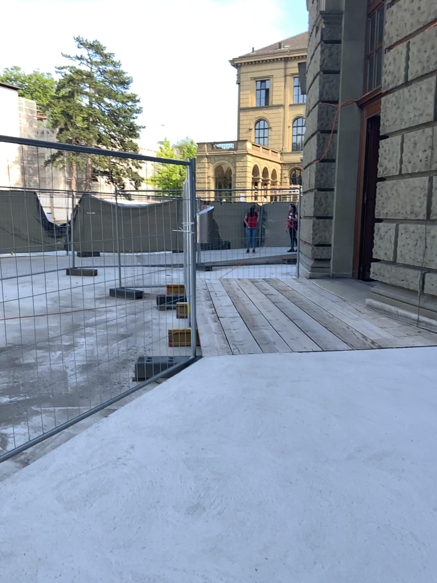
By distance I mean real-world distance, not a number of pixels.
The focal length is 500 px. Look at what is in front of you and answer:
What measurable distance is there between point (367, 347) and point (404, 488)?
2.37 meters

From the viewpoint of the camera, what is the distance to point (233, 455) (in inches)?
113

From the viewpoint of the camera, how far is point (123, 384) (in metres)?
4.46

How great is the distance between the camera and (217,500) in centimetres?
247

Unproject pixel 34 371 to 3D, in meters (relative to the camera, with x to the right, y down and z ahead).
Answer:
(-1.65, 0.72, 4.49)

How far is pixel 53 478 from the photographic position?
2.68 metres

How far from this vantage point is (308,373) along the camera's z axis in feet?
13.4

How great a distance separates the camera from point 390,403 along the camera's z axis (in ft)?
11.5

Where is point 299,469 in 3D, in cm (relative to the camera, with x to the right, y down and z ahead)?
(44, 96, 270)

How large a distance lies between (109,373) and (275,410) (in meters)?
1.83

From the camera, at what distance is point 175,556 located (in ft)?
6.90

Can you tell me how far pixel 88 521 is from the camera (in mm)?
2336

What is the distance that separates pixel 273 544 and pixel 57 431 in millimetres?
1842

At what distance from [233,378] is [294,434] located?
3.40ft

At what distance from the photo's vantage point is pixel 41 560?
2.10m

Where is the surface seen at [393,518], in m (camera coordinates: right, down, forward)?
(0.80, 1.04, 2.30)

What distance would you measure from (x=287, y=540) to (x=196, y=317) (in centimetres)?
266

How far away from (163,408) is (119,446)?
1.84ft
